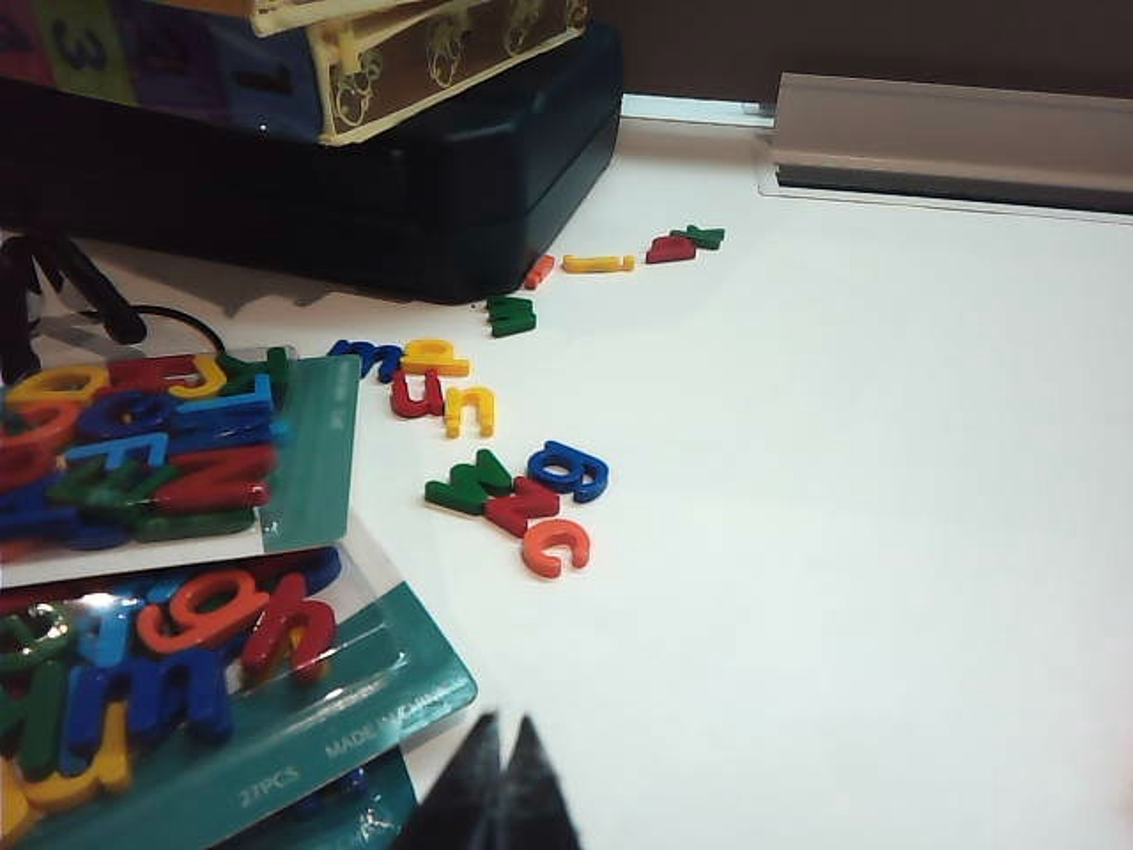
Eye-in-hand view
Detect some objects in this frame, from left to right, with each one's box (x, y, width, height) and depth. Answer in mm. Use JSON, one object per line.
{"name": "black case", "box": [0, 23, 621, 280], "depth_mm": 383}
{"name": "pack of plastic letters", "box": [0, 533, 476, 317], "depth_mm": 211}
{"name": "pack of plastic letters", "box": [0, 347, 358, 241], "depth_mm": 253}
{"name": "red plastic letter", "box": [0, 400, 83, 53], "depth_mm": 275}
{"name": "red plastic letter", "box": [0, 444, 55, 48], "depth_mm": 253}
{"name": "yellow plastic letter", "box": [7, 365, 103, 39], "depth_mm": 303}
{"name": "yellow plastic letter", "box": [23, 701, 110, 112], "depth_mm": 193}
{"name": "red plastic letter", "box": [136, 570, 133, 85], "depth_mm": 219}
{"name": "red plastic letter", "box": [154, 444, 122, 70], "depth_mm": 247}
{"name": "yellow plastic letter", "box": [170, 354, 57, 44], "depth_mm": 301}
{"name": "red plastic letter", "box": [241, 574, 95, 108], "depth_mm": 226}
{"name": "red plastic letter", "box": [391, 368, 53, 50], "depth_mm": 343}
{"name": "yellow plastic letter", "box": [400, 338, 71, 39], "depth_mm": 370}
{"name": "yellow plastic letter", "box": [444, 386, 52, 53], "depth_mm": 346}
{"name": "red plastic letter", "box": [485, 476, 74, 62], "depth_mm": 290}

